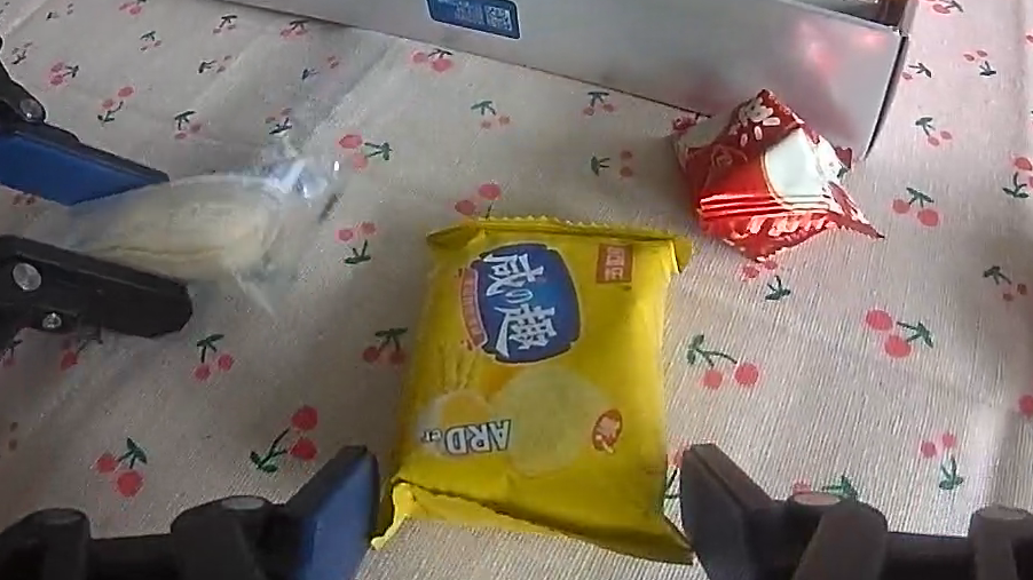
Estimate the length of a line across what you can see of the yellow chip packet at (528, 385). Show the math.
Real size: about 4.5 cm
Edges: (409, 378), (662, 393)
Size in the image = sqrt((662 - 409)^2 + (393 - 378)^2) = 253 px
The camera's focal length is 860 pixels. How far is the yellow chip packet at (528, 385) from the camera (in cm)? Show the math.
Distance = focal length * real size / size in the image = 860 * 4.5 / 253 = 15.3 cm
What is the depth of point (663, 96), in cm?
24.9
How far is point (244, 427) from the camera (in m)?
0.189
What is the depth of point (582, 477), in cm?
13.7
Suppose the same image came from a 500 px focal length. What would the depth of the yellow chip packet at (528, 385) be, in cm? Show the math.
Distance = focal length * real size / size in the image = 500 * 4.5 / 253 = 8.9 cm
